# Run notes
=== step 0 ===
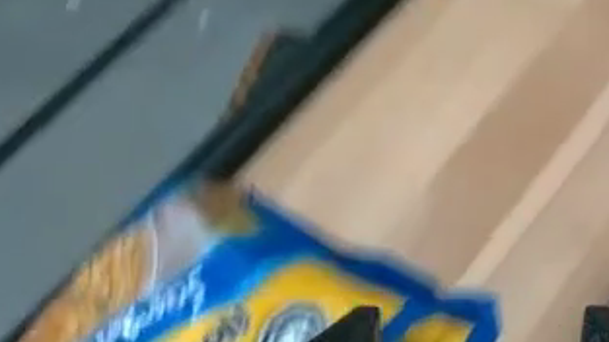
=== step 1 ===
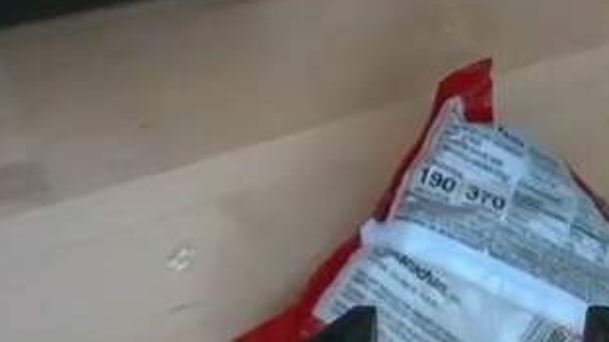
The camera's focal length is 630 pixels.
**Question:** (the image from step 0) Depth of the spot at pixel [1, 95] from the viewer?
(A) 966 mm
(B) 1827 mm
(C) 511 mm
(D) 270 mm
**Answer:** B

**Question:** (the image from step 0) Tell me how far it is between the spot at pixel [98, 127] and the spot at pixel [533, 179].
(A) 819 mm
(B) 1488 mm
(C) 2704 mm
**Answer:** B

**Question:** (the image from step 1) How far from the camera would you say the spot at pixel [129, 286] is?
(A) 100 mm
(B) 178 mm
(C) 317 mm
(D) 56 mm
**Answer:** B

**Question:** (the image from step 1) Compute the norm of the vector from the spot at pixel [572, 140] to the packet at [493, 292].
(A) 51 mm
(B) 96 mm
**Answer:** B

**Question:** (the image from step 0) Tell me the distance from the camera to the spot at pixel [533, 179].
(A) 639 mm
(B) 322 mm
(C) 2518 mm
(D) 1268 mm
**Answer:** B

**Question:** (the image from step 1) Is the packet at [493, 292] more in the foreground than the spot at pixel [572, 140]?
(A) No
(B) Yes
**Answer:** B

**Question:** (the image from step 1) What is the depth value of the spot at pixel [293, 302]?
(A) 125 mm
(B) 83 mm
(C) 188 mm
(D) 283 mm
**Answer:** C

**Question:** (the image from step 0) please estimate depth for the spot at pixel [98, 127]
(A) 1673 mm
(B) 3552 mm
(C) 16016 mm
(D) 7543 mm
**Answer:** A

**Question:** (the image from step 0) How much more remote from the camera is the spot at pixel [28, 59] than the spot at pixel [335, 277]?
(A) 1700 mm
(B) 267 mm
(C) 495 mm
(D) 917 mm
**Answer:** A

